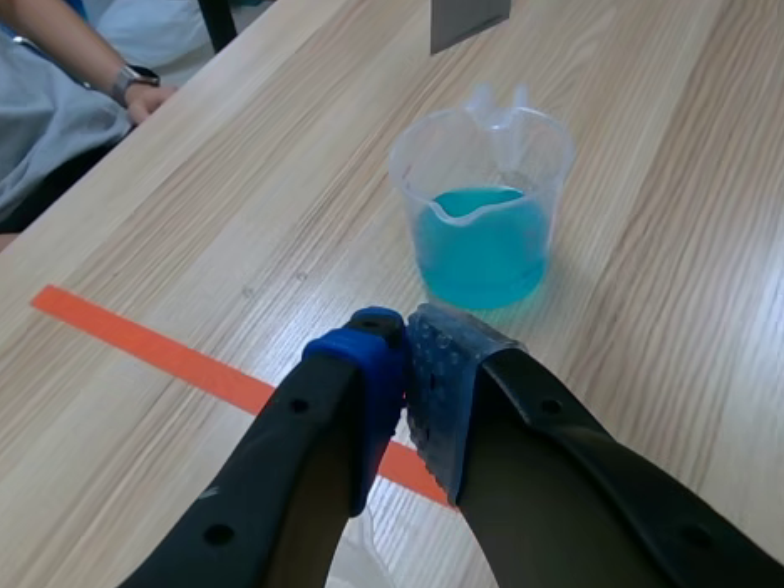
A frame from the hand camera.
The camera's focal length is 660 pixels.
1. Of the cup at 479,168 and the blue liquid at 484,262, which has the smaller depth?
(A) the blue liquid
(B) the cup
A
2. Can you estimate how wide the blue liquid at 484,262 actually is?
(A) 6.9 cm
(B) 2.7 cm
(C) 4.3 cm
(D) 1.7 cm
A
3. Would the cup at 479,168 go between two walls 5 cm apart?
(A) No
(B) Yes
A
